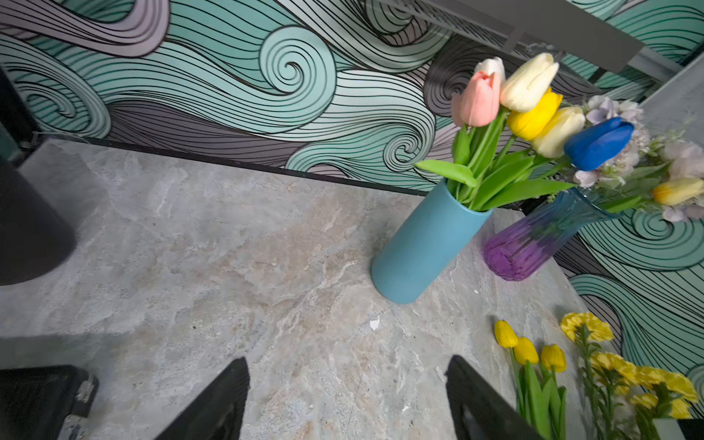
Q1. How far must the arm move sideways so the gripper is aligned with the blue vase @ [441, 226]?
A1. right 11.8cm

Q2. Robot self-check: advance 50cm in gripper direction; still short of the blue vase @ [441, 226]?
A2. no

